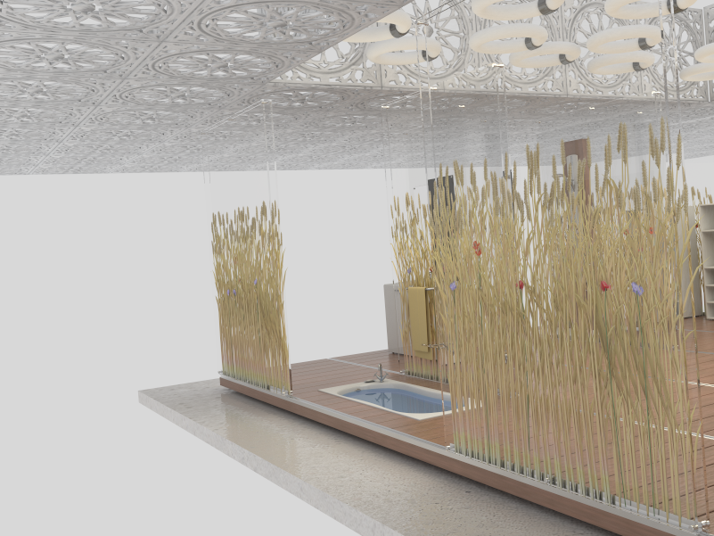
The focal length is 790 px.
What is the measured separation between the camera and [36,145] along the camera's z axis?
32.7 feet

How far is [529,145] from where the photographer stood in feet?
12.8

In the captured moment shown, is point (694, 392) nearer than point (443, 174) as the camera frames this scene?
Yes

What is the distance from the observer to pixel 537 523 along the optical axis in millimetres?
3949

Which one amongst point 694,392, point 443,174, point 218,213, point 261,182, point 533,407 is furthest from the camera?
point 218,213

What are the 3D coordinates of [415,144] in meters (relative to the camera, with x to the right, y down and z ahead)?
(0.53, -1.12, 7.08)

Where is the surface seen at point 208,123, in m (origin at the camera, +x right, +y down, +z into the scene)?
(-1.71, -1.66, 9.12)

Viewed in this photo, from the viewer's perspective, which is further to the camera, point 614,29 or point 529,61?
point 529,61

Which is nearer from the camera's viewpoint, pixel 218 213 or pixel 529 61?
pixel 529 61

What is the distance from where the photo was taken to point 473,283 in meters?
4.39

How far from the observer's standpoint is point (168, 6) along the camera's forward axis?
4.77 meters

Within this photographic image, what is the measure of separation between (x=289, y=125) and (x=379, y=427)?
5.09 meters

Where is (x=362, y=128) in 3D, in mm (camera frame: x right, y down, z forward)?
(71, -1828, 10348)

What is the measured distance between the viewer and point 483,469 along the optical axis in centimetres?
448

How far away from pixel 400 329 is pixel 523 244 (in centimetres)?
369

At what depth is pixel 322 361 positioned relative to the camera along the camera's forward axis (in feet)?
29.3

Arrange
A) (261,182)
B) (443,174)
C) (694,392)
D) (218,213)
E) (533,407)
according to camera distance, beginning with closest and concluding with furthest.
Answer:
(694,392)
(533,407)
(443,174)
(261,182)
(218,213)

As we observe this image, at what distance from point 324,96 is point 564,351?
4891mm

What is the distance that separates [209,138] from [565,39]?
530 centimetres

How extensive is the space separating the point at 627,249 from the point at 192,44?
360cm

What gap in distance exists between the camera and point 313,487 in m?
4.88

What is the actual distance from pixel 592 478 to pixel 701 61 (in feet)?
20.6

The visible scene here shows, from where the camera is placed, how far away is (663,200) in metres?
3.19
